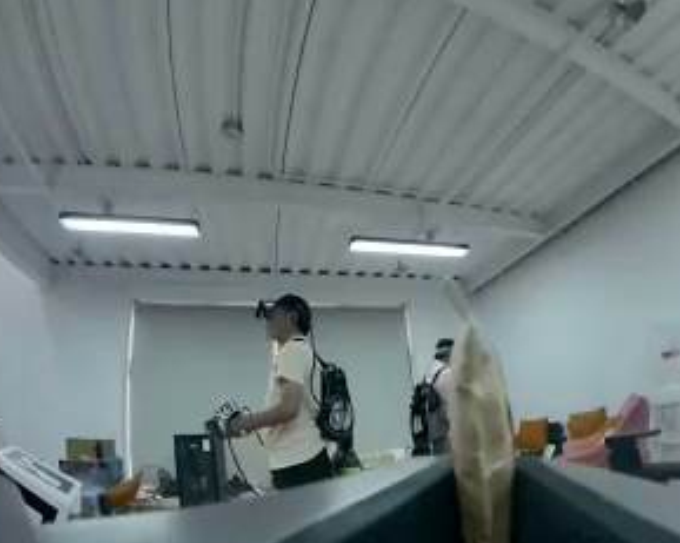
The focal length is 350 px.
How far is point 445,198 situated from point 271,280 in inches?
93.60

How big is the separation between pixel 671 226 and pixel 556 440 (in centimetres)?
244.9

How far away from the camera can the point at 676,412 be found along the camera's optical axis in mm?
1524

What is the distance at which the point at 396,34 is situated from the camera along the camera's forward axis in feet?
5.565

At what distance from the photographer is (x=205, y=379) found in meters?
4.263

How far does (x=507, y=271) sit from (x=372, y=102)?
2863mm

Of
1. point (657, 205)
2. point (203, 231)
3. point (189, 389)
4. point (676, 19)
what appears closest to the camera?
point (676, 19)

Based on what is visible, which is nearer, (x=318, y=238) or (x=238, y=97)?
(x=238, y=97)

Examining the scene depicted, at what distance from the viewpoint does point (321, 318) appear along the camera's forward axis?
4.552 metres

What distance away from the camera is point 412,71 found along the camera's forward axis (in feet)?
6.251

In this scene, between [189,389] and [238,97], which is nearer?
[238,97]

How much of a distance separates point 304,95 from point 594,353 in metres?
3.239

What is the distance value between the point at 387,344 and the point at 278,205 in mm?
2373

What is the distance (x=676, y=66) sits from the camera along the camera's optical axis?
1403mm

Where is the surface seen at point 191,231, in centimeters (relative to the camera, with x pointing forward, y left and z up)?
(293.7, 116.2, 30.2)

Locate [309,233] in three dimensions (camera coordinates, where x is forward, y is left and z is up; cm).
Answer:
(373.8, 30.9, 37.3)

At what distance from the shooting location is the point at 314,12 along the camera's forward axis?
64.56 inches

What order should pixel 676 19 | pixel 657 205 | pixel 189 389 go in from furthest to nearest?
pixel 189 389 > pixel 657 205 > pixel 676 19

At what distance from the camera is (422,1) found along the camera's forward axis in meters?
1.505

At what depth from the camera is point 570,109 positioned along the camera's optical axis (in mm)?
1948

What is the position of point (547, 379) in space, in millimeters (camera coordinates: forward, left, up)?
(3301, -2166, -1228)

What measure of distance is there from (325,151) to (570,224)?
8.209 ft

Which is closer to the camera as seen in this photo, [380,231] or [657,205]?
[657,205]
